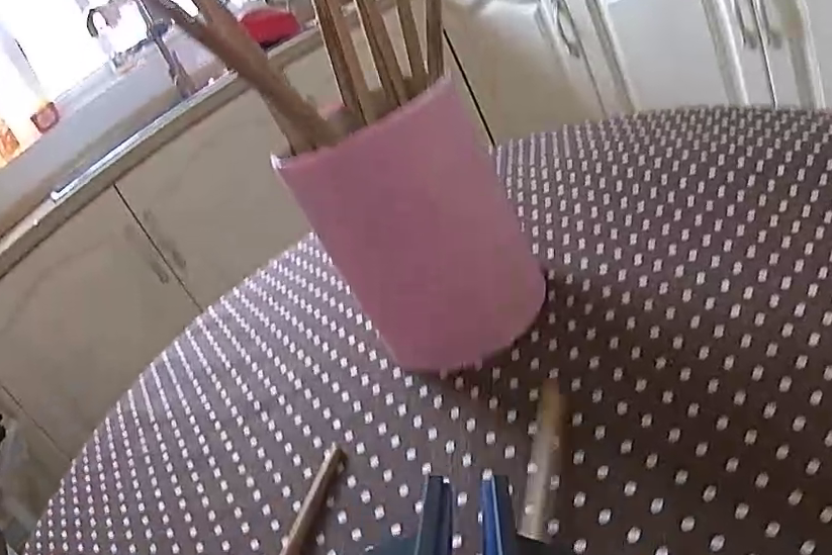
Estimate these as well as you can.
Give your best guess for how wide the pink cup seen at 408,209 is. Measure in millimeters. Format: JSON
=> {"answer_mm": 74}
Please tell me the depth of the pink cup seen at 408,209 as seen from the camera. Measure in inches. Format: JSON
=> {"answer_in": 8.9}
